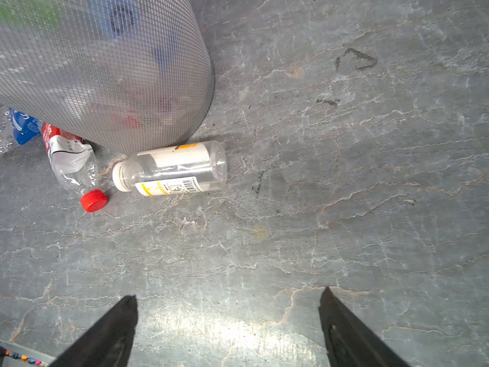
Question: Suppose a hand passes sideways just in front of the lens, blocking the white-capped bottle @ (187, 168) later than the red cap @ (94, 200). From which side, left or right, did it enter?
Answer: Left

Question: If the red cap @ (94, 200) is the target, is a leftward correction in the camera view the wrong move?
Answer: No

